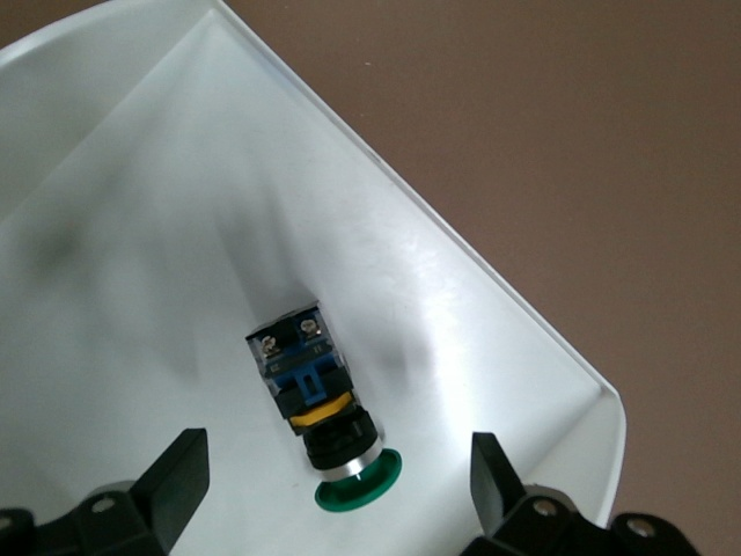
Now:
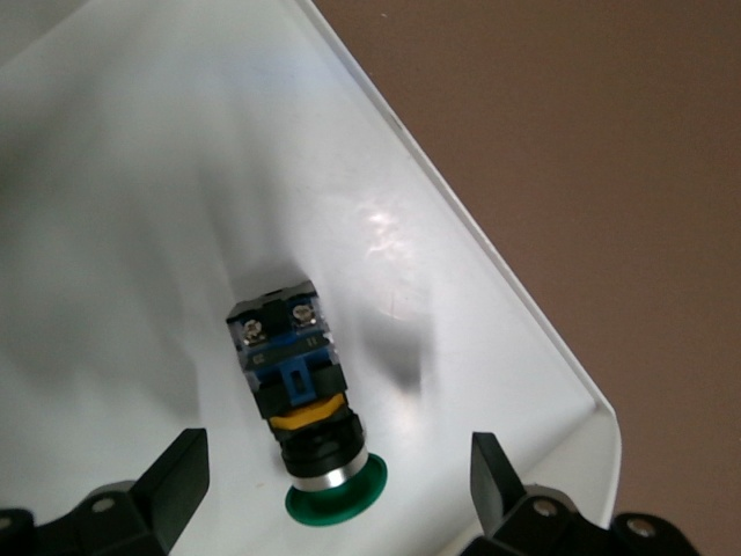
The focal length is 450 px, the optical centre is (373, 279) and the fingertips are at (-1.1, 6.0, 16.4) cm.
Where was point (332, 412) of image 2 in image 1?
[341, 408]
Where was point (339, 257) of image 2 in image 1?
[342, 277]
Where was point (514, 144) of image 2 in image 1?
[502, 157]
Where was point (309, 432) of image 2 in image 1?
[325, 428]
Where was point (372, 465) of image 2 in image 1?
[387, 456]
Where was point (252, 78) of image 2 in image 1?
[252, 139]
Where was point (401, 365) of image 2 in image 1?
[407, 365]
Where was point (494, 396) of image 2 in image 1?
[499, 389]
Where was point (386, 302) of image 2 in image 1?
[387, 312]
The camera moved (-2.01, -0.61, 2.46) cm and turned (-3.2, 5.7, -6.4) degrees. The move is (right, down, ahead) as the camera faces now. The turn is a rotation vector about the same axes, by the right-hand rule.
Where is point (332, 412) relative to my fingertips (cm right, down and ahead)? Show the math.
In image 1: (341, 408)
Lens distortion: small
Without the rotation = (341, 408) rotated by (3.2, -5.7, 6.4) degrees = (284, 376)
Disparity in x = 284 - 332 = -48 px
Pixels from centre = 284 - 373 = -89 px
Depth = (focal length · move right - pixels from centre · move ahead) / disparity = (450 · (-2.01) - (-89) · 2.46) / (-48) = (-904.5 - (-218.94)) / (-48) = -685.56 / (-48) = 14.3 cm
Right of the camera = (x - centre x) · depth / focal length = (332 - 373) · 14.3 / 450 = -1.3 cm
Down from the camera = (y - centre y) · depth / focal length = (412 - 279) · 14.3 / 450 = 4.2 cm
From the fingertips = (right, down, depth) - fingertips = (-1.3, 4.2, 14.3) - (-1.1, 6.0, 16.4) = (-0.2, -1.8, -2.1) cm
Would the fingertips close on that exact spot? no
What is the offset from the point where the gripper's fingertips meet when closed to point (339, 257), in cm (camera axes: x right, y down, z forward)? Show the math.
In image 1: (342, 277)
Lens distortion: small
Without the rotation = (342, 277) rotated by (3.2, -5.7, 6.4) degrees = (298, 246)
Disparity in x = 298 - 339 = -41 px
Pixels from centre = 298 - 373 = -75 px
Depth = (focal length · move right - pixels from centre · move ahead) / disparity = (450 · (-2.01) - (-75) · 2.46) / (-41) = (-904.5 - (-184.5)) / (-41) = -720 / (-41) = 17.6 cm
Right of the camera = (x - centre x) · depth / focal length = (339 - 373) · 17.6 / 450 = -1.3 cm
Down from the camera = (y - centre y) · depth / focal length = (257 - 279) · 17.6 / 450 = -0.9 cm
From the fingertips = (right, down, depth) - fingertips = (-1.3, -0.9, 17.6) - (-1.1, 6.0, 16.4) = (-0.2, -6.9, 1.2) cm
Would the fingertips close on that exact spot? no
